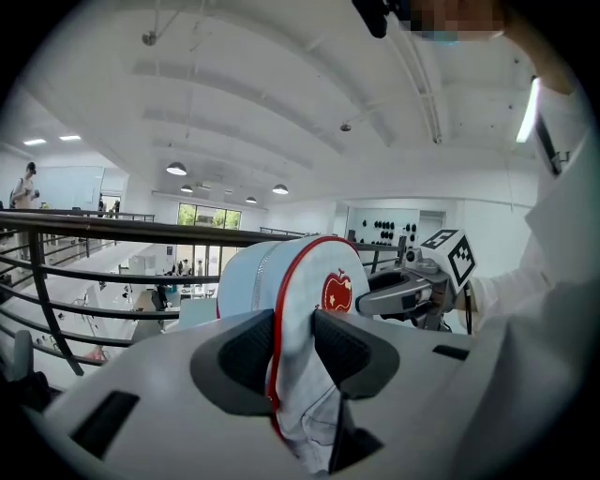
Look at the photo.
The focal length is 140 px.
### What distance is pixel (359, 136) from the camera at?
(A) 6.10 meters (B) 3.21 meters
B

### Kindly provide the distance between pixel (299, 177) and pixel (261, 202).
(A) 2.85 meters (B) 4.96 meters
A

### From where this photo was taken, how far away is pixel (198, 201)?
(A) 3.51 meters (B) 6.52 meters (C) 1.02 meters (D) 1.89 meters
B

